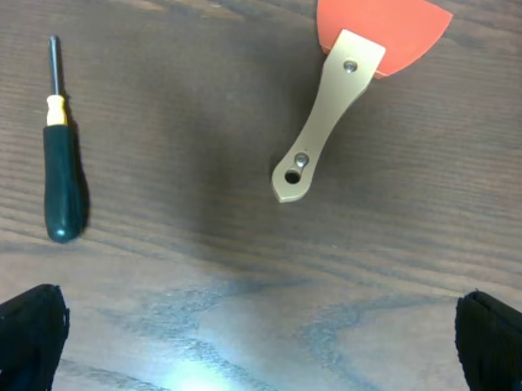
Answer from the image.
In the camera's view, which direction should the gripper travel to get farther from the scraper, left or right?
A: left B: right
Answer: A
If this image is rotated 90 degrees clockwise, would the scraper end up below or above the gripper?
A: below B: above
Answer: A
